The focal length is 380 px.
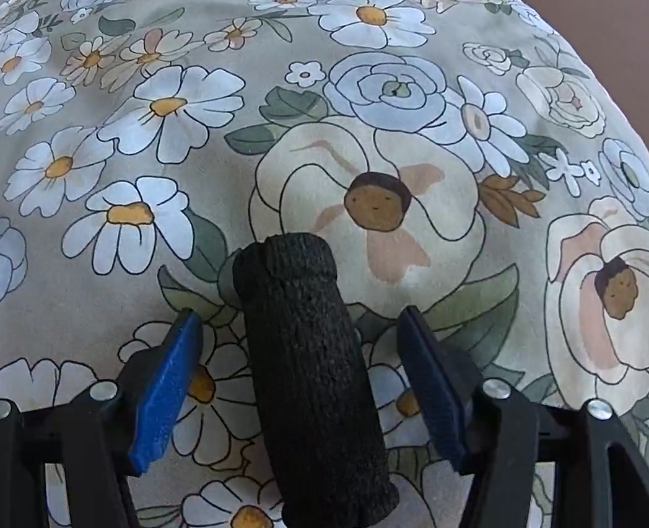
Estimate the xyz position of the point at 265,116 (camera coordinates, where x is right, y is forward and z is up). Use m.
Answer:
(-0.026, 0.159, 0.065)

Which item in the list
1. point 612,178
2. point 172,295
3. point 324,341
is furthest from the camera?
point 612,178

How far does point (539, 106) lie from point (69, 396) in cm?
25.1

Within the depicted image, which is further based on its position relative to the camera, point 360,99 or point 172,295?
point 360,99

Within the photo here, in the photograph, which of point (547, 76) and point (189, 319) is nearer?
point (189, 319)

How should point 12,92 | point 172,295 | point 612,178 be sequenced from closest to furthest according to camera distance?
point 172,295, point 612,178, point 12,92

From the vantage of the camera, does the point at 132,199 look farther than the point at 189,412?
Yes

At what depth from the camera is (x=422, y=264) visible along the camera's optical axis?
0.130 m

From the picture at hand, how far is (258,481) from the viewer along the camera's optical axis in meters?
0.102

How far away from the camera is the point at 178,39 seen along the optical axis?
0.628 ft

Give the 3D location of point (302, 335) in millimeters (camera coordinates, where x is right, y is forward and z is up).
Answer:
(-5, 95, -18)

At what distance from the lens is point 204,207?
0.138m

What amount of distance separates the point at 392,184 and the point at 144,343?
107 mm

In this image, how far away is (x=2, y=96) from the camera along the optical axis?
0.573ft

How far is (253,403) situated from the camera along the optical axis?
0.366ft

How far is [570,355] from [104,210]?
187 millimetres

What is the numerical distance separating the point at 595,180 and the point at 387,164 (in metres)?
0.108

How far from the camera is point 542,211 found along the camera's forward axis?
0.139 m

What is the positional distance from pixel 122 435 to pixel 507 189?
15.6 centimetres

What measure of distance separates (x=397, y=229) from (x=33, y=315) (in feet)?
0.463

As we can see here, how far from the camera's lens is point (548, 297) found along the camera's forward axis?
0.124 metres

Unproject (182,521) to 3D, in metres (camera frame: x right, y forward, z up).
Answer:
(-0.042, 0.093, -0.082)

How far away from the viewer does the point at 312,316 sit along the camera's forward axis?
0.098 metres
